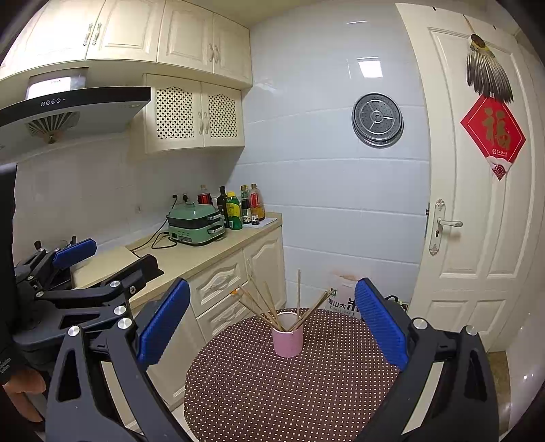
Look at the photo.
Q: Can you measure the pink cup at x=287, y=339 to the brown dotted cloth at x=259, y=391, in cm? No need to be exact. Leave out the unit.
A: 15
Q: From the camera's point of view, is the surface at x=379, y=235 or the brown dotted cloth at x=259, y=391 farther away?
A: surface at x=379, y=235
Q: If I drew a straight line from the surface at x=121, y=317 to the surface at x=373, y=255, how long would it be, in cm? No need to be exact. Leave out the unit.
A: 125
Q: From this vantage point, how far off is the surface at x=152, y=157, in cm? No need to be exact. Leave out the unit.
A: 113
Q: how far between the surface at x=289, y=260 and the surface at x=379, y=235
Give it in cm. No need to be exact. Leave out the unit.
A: 65
